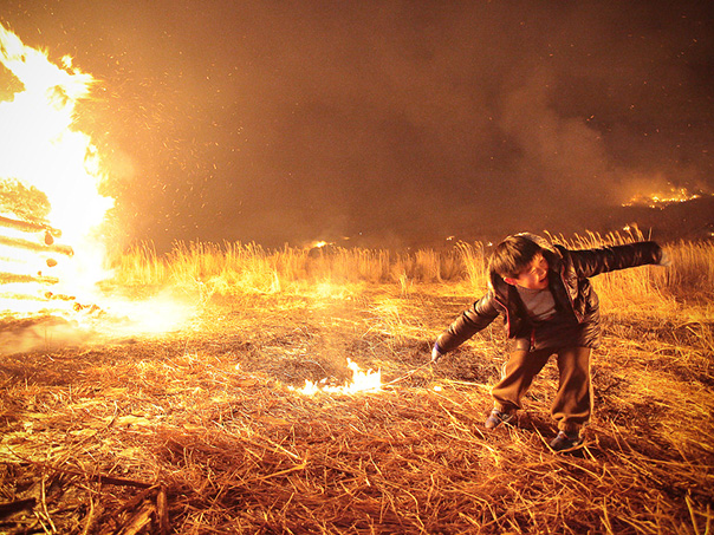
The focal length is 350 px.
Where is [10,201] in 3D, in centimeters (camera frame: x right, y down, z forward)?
(-645, -122, 632)

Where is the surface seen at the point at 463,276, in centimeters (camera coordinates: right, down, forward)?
(337, 31, 1134)

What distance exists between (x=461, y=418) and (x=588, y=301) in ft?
4.29

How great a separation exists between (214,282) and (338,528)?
8003 mm

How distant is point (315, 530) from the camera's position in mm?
1772

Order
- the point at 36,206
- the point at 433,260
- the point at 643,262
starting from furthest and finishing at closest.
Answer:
1. the point at 433,260
2. the point at 36,206
3. the point at 643,262

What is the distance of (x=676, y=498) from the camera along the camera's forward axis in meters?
1.92

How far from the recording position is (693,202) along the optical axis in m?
22.2

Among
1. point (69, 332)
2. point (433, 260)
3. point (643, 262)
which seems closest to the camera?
point (643, 262)

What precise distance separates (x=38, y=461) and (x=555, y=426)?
3.62 meters

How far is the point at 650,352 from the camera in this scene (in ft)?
13.5

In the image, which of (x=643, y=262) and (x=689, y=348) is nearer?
(x=643, y=262)

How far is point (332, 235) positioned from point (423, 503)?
82.0ft

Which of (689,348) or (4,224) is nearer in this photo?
(689,348)

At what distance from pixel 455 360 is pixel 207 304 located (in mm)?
5542

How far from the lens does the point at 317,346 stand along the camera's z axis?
4.73 metres

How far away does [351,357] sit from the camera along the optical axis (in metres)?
4.36

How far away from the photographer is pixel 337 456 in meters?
2.39

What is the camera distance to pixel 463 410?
119 inches

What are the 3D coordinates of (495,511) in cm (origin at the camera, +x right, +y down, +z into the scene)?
(74, 131, 192)

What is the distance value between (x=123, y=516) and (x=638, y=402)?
377cm

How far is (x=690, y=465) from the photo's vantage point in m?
2.05
